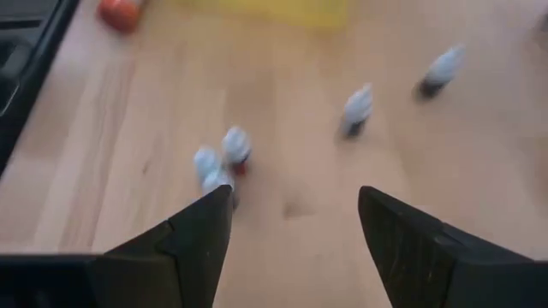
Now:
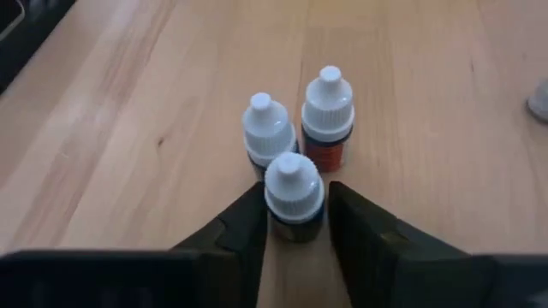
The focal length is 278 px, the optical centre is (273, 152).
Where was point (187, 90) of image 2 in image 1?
[155, 135]
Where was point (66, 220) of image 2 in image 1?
[94, 222]
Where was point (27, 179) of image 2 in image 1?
[59, 203]
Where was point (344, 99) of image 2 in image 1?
[239, 143]
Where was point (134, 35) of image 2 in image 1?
[108, 97]
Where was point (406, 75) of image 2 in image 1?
[281, 116]
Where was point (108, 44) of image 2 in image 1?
[89, 105]
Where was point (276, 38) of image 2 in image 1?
[206, 95]
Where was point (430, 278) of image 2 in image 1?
on the gripper
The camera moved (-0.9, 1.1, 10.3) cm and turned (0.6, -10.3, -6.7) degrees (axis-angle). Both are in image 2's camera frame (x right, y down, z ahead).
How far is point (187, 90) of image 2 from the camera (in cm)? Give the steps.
Match in image 1: (155, 135)
Lens distortion: small
Without the rotation = (155, 135) rotated by (-0.6, 10.3, 6.7) degrees = (213, 129)
Parallax in y = 129 - 90 = 39 px
Pixels from centre = 129 - 152 = -23 px
Depth = (focal length · move down - pixels from centre · move ahead) / parallax = (278 · 1.1 - (-23) · 10.3) / 39 = (305.8 - (-236.9)) / 39 = 542.7 / 39 = 13.9 cm
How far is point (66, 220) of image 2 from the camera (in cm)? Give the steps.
Match in image 1: (94, 222)
Lens distortion: small
Without the rotation = (94, 222) rotated by (-0.6, 10.3, 6.7) degrees = (151, 202)
Parallax in x = 151 - 66 = 85 px
Pixels from centre = 151 - 273 = -122 px
Depth = (focal length · move right - pixels from centre · move ahead) / parallax = (278 · (-0.9) - (-122) · 10.3) / 85 = (-250.2 - (-1256.6)) / 85 = 1006.4 / 85 = 11.8 cm
